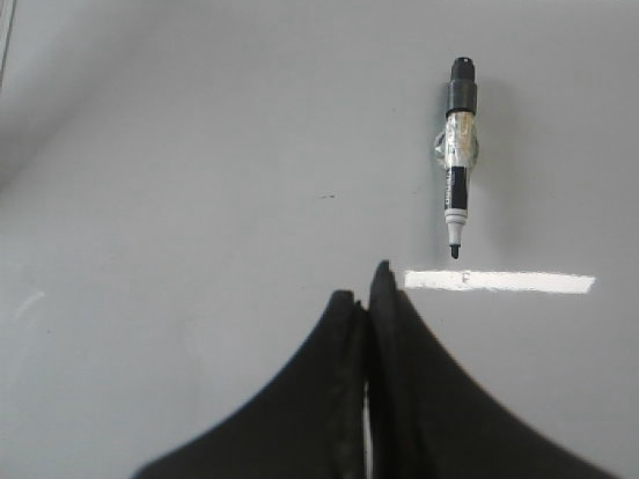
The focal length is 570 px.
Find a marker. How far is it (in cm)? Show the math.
Pixel: (456, 145)
Endpoints: (456, 59), (456, 258)
Size in the image = 258 - 59 = 199 px
True size ≈ 13.6 cm
Depth = focal length · true size / size in the image = 570 · 13.6 / 199 = 39.0 cm
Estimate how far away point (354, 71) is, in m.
0.403
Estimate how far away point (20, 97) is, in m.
0.395
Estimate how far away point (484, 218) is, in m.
0.381
